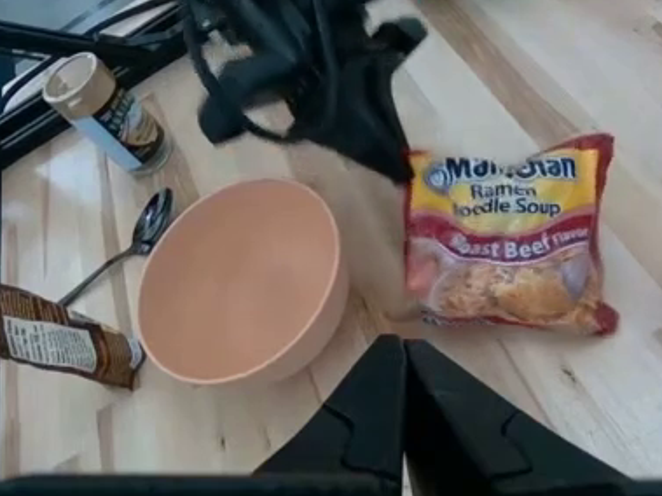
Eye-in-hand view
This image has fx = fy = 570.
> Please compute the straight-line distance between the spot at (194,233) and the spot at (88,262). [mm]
186
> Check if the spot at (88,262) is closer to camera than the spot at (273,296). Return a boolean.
False
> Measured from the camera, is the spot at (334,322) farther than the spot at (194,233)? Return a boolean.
False
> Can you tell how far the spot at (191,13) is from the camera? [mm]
335
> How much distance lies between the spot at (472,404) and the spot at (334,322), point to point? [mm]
280
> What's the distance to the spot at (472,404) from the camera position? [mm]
74
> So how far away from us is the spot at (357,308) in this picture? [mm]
405
